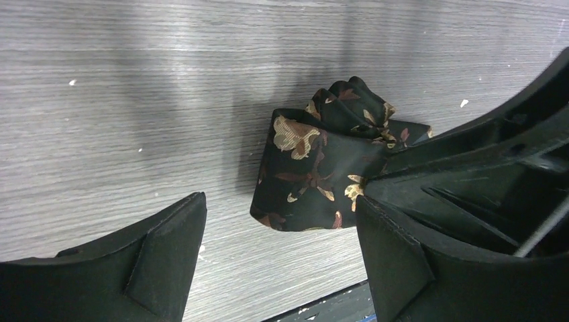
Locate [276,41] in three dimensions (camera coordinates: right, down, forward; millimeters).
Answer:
(-5, -74, 177)

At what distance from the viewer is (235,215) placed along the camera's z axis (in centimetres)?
21.0

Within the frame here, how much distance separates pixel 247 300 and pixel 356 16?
0.238m

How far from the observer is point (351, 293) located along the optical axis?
0.315m

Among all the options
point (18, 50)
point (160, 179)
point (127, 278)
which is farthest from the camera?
point (160, 179)

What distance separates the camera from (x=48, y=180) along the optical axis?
0.150m

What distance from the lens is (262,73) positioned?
18.1cm

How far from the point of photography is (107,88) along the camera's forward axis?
0.480 feet

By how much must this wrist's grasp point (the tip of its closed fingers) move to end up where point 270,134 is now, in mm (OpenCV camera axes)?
(-5, -34, 18)

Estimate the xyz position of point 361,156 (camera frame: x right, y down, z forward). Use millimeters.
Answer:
(45, -4, 169)

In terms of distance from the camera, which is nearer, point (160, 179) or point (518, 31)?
point (160, 179)

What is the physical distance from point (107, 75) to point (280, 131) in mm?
92

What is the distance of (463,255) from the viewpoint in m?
0.065

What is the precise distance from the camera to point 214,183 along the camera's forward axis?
0.634 ft

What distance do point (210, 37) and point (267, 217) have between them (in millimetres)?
107

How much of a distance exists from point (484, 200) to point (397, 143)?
0.114m

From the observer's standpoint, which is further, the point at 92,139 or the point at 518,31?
the point at 518,31

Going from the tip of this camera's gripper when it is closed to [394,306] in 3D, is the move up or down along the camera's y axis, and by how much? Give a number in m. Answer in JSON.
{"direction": "down", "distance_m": 0.030}

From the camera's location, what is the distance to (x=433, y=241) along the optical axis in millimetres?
80

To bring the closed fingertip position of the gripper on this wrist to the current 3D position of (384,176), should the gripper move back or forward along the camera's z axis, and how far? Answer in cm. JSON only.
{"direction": "forward", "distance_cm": 2.2}

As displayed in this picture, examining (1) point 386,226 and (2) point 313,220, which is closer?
(1) point 386,226

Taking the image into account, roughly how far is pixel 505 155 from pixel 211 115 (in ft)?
0.497

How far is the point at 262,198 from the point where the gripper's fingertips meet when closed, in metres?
0.027

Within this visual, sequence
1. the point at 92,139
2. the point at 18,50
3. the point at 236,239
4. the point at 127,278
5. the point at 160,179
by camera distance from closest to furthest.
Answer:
the point at 127,278
the point at 18,50
the point at 92,139
the point at 160,179
the point at 236,239

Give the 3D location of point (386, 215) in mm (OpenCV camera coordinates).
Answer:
(38, 19, 106)

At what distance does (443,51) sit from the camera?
0.803ft

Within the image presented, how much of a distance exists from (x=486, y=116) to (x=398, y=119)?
0.085 m
